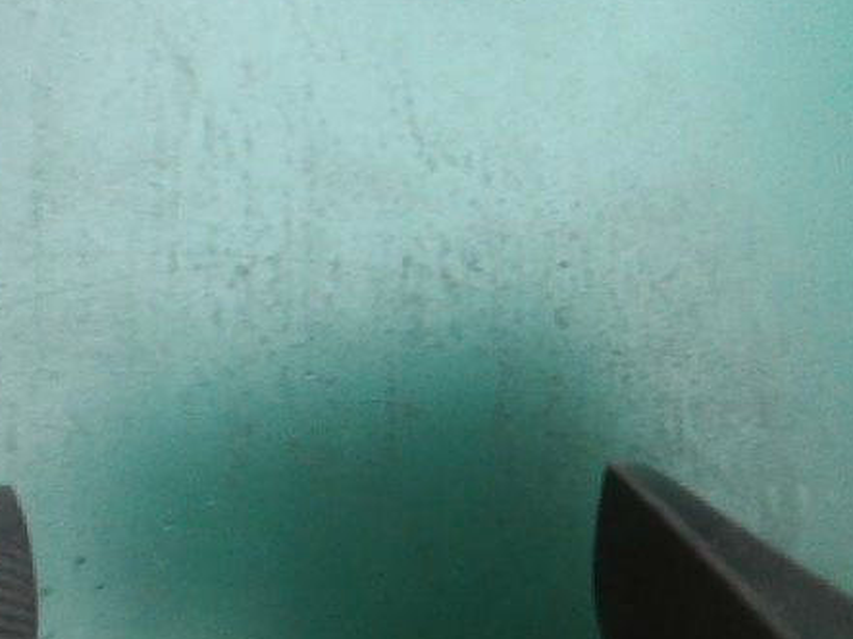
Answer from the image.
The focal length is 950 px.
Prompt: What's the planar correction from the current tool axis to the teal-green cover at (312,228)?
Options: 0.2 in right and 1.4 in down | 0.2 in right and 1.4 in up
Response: 0.2 in right and 1.4 in down

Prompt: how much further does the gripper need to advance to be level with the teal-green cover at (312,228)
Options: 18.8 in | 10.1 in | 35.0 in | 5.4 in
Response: 10.1 in

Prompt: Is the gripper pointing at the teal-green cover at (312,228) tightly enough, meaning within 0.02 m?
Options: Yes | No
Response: No

